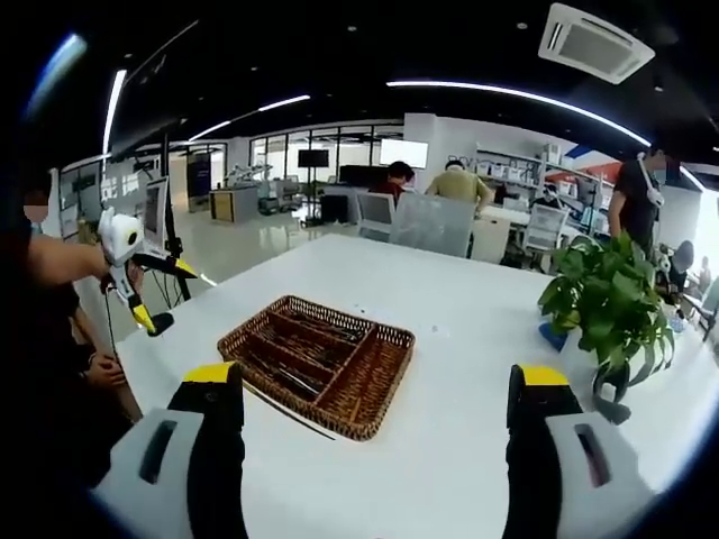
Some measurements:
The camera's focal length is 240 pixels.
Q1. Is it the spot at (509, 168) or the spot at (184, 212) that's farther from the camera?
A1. The spot at (184, 212).

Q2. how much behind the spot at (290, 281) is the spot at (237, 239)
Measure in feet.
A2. About 9.4 feet.

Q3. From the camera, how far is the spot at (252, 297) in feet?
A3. About 2.2 feet.

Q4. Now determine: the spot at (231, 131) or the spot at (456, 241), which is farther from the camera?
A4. The spot at (231, 131).

